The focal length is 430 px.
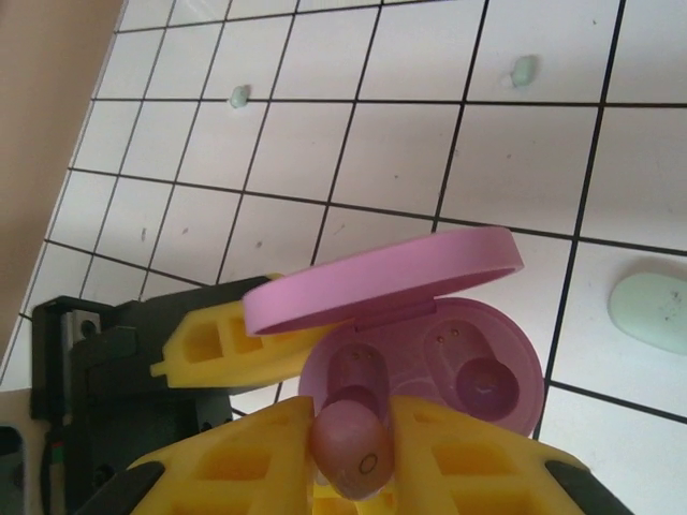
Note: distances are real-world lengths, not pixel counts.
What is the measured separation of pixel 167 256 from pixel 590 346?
1.302ft

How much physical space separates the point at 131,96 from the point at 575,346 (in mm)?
566

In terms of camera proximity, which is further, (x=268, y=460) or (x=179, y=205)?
(x=179, y=205)

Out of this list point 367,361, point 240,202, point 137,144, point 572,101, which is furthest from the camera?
point 137,144

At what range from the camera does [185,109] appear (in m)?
0.489

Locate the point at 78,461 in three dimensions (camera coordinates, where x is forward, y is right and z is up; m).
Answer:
(0.108, -0.068, -0.052)

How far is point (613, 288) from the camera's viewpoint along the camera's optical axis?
259 mm

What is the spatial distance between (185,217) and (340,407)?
417mm

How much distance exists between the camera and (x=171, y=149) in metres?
0.485

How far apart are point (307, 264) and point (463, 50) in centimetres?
22.5

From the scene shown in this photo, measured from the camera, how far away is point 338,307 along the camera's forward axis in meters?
0.076

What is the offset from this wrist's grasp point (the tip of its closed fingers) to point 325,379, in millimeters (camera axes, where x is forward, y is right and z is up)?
(14, -6, 5)

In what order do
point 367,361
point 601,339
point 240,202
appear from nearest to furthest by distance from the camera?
1. point 367,361
2. point 601,339
3. point 240,202

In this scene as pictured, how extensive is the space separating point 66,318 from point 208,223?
0.319m

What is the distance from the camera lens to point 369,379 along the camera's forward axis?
103mm

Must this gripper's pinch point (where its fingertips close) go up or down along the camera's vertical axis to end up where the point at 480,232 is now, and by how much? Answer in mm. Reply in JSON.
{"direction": "up", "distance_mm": 40}

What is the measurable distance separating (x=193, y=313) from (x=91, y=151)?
54.3cm

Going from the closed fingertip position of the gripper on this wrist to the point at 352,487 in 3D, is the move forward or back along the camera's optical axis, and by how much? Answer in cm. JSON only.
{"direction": "back", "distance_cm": 1.7}

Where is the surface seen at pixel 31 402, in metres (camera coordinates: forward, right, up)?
(0.116, -0.086, -0.039)

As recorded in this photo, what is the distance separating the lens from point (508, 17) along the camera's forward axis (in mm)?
345

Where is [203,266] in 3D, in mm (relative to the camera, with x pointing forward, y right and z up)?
(429, -141, -5)

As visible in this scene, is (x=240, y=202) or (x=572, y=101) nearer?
(x=572, y=101)

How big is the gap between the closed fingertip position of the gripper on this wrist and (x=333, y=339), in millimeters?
22

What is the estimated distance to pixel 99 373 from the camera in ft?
0.374

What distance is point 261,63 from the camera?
45.2cm

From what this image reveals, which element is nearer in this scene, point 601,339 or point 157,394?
point 157,394

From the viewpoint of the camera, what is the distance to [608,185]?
29.0 centimetres
